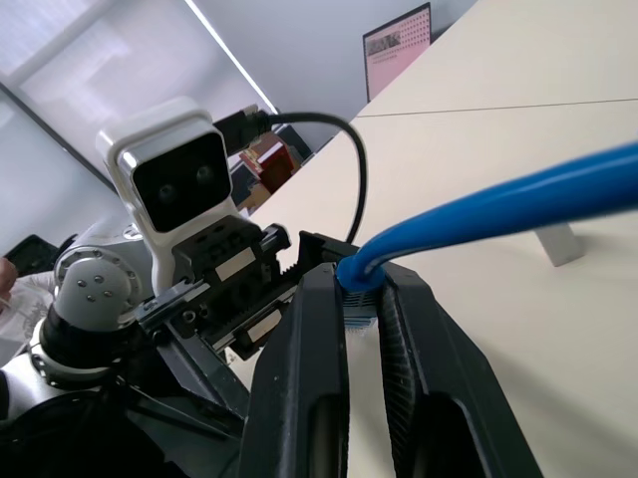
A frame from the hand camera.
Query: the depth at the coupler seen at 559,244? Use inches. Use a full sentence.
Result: The camera sees the coupler seen at 559,244 at a depth of 8.8 inches.
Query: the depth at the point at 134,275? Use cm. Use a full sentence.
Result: Measured from the camera, the point at 134,275 is 24.4 centimeters away.
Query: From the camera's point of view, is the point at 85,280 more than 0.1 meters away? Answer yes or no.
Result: yes
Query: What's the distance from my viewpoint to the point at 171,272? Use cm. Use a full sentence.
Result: From the lens, the point at 171,272 is about 18.4 centimeters away.
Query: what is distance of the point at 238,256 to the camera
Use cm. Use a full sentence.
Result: The point at 238,256 appears at a camera distance of 17.3 centimeters.
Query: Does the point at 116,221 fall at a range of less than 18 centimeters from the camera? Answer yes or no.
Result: no
